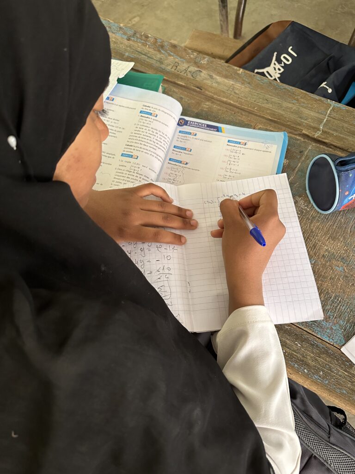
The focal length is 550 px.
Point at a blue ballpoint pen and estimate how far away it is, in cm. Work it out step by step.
Pixel: (253, 228)
Edge pixels: (239, 205), (264, 246)
Size in pixels = √((264 − 239)² + (246 − 205)²) = 48 px
Real size ≈ 6.5 cm
Depth = focal length × real size / size in pixels = 550 × 6.5 / 48 = 74.5 cm
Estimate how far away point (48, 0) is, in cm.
54.7
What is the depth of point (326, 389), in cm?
69.1
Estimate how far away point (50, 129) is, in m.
0.559
